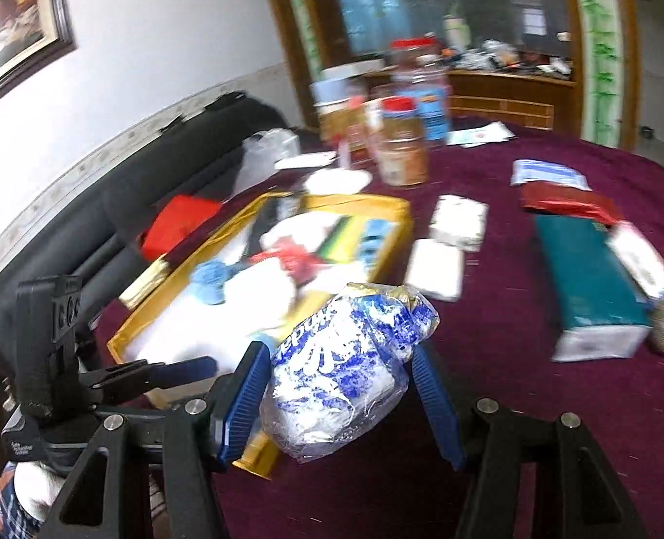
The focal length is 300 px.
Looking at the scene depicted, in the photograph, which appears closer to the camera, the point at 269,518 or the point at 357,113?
the point at 269,518

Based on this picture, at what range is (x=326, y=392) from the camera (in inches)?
3.91

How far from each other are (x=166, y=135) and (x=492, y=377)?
151.3 cm

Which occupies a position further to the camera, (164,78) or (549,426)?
(164,78)

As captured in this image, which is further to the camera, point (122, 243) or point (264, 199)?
point (122, 243)

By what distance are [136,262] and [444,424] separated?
1203 millimetres

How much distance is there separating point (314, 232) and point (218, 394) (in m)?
0.287

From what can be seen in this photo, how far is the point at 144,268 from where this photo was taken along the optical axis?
3.261 ft

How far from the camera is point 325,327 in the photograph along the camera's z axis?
0.111 metres

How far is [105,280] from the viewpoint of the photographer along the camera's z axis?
0.897 m

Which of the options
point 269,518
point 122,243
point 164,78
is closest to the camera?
point 269,518

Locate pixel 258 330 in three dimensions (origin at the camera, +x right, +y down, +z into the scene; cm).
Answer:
(-6.8, 5.6, 26.8)

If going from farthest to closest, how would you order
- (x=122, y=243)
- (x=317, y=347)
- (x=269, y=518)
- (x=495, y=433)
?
(x=122, y=243) → (x=269, y=518) → (x=317, y=347) → (x=495, y=433)

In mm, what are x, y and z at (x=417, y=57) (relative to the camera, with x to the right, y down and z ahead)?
(152, -389, 430)

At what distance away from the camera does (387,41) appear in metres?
1.210

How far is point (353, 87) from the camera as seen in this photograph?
0.476 metres

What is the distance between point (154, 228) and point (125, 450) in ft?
3.570

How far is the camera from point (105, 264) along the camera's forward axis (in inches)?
36.50

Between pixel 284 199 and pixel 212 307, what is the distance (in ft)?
0.570

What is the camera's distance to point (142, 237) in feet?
3.317

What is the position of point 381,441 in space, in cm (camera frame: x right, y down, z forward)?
(3.4, 12.3, 18.7)

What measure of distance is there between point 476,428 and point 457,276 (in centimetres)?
22.0

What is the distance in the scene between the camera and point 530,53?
2.562 feet
